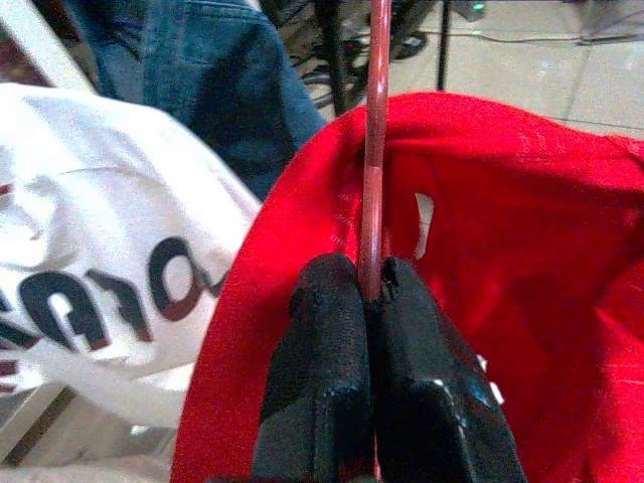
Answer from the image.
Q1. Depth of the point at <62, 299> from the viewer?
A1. Approx. 405 mm

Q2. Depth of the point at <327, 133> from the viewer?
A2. Approx. 121 mm

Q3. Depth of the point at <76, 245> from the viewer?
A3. Approx. 372 mm

